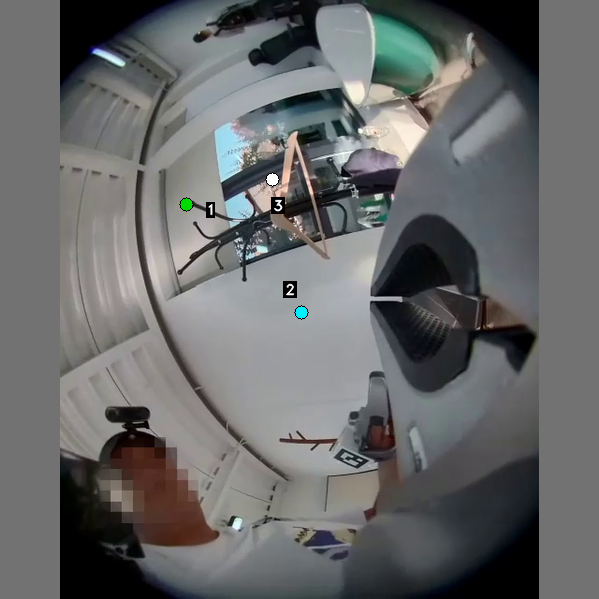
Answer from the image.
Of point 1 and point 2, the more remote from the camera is point 1.
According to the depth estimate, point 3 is 94.3 centimetres from the camera.
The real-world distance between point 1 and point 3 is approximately 81.7 centimetres.
